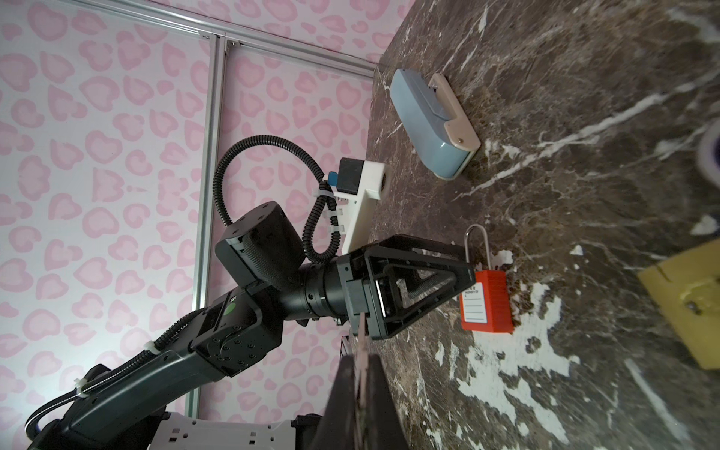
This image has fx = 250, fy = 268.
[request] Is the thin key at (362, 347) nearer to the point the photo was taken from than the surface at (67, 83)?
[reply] Yep.
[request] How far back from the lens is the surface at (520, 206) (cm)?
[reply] 20.1 cm.
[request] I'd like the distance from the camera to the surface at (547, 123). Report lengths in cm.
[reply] 18.5 cm.
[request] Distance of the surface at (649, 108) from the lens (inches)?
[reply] 5.2 in.
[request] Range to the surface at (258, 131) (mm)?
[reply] 675 mm.
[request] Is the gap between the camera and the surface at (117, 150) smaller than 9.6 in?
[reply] Nope.
